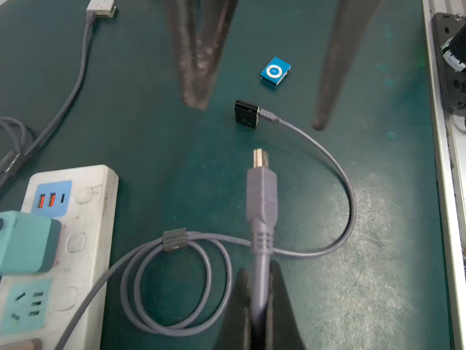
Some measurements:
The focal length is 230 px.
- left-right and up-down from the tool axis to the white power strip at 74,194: left: 17.1 cm; down: 5.1 cm
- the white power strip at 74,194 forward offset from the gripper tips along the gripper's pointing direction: 12.3 cm
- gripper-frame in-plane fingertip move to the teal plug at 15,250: left: 17.1 cm; down: 4.9 cm
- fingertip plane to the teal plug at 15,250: 5.8 cm
